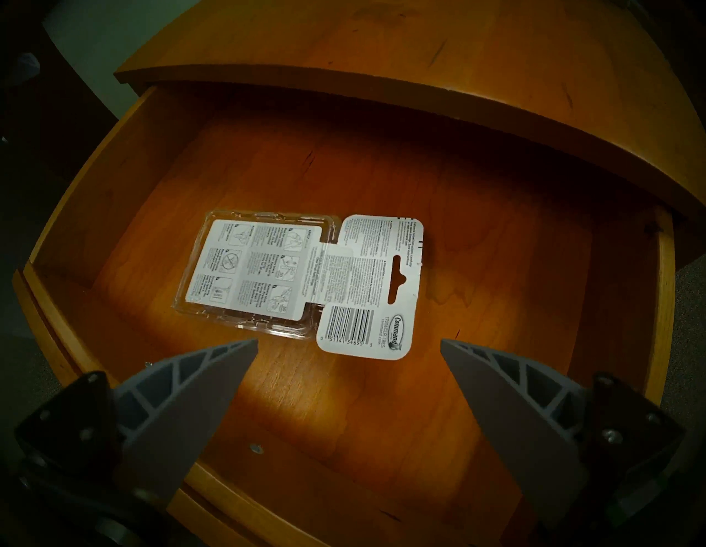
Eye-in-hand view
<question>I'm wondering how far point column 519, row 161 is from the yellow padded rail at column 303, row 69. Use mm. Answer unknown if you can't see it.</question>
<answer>unknown</answer>
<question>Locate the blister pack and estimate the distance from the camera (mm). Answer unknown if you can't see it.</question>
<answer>column 302, row 282, 177 millimeters</answer>
